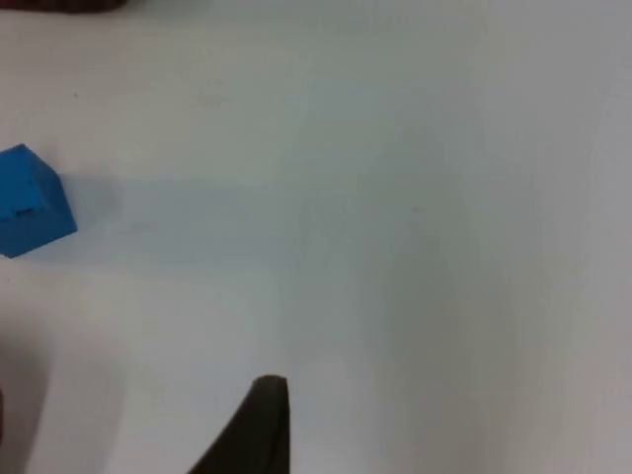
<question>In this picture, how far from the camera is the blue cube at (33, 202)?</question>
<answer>about 372 millimeters</answer>
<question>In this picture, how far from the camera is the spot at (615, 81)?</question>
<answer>about 426 millimeters</answer>
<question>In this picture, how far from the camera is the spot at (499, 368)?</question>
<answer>about 371 millimeters</answer>
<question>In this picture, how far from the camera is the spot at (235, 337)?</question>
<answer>about 388 millimeters</answer>
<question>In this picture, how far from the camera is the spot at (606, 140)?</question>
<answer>about 413 millimeters</answer>
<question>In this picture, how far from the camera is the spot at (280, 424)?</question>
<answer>about 94 millimeters</answer>
